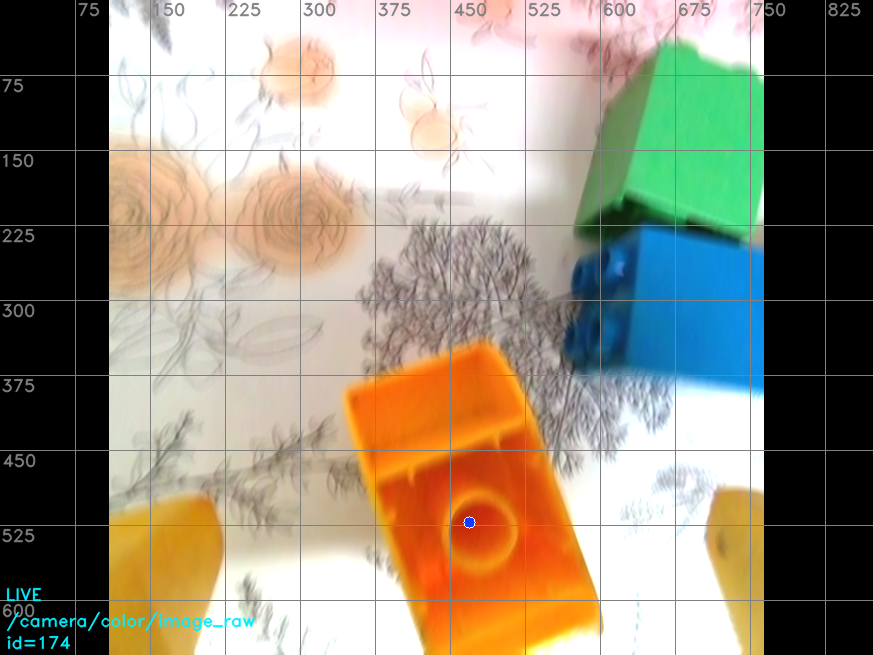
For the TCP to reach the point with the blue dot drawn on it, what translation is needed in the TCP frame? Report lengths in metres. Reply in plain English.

That's 0.001 meters to the right, 0.005 meters down and 0.004 meters forward.

